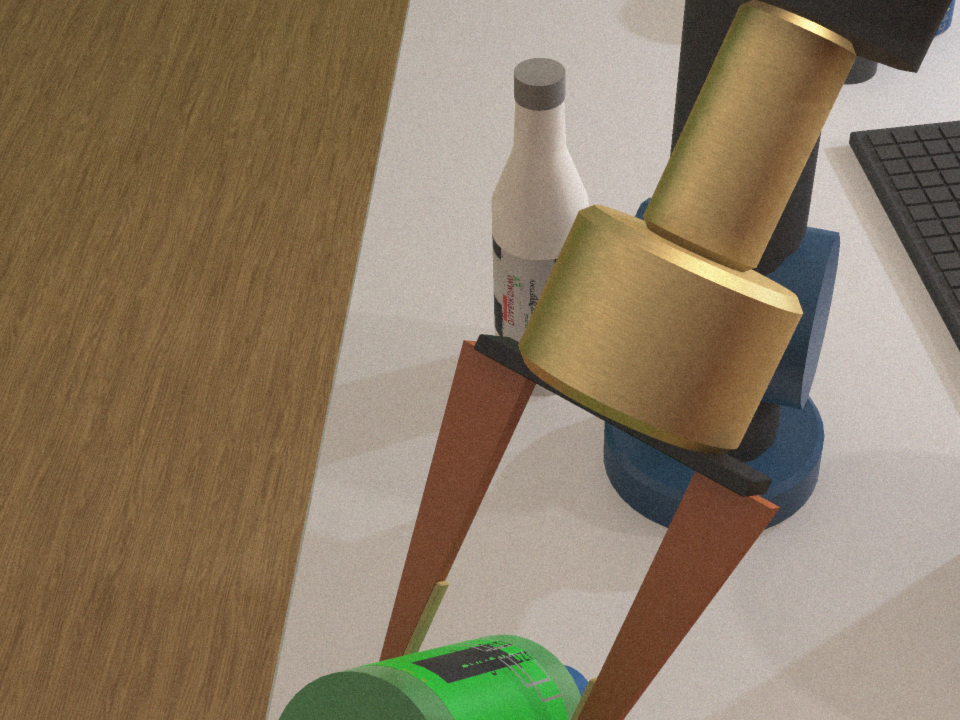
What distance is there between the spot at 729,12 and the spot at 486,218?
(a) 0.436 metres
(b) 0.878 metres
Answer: (a)
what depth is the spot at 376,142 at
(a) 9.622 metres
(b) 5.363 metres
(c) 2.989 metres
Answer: (c)
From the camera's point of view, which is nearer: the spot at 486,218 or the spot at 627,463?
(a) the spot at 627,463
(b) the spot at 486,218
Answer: (a)
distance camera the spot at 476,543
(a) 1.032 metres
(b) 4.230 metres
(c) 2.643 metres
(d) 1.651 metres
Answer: (a)
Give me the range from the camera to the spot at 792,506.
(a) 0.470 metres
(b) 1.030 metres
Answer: (b)
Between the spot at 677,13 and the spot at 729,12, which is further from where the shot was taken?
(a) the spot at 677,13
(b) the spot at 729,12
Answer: (a)
